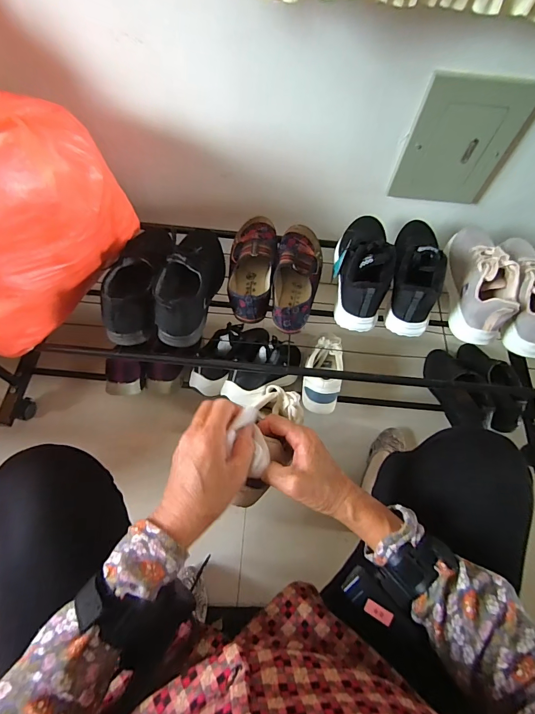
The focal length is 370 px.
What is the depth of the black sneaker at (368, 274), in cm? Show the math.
Edges: (369, 215), (358, 332)
Actual size across the line of sight ~ 21.4 cm
Size in pixels = sqrt((369 - 358)**2 + (332 - 215)**2) = 118 px
Distance = focal length * actual size / size in pixels = 370 * 21.4 / 118 = 67.1 cm
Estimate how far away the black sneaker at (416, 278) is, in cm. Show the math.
Edges: (424, 222), (409, 337)
Actual size across the line of sight ~ 20.9 cm
Size in pixels = sqrt((424 - 409)**2 + (337 - 222)**2) = 116 px
Distance = focal length * actual size / size in pixels = 370 * 20.9 / 116 = 66.7 cm
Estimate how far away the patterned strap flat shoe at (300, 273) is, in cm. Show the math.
Edges: (305, 226), (287, 334)
Actual size across the line of sight ~ 20.4 cm
Size in pixels = sqrt((305 - 287)**2 + (334 - 226)**2) = 109 px
Distance = focal length * actual size / size in pixels = 370 * 20.4 / 109 = 69.2 cm
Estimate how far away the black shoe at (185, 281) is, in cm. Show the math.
Edges: (210, 231), (165, 344)
Actual size across the line of sight ~ 21.7 cm
Size in pixels = sqrt((210 - 165)**2 + (344 - 231)**2) = 122 px
Distance = focal length * actual size / size in pixels = 370 * 21.7 / 122 = 65.8 cm
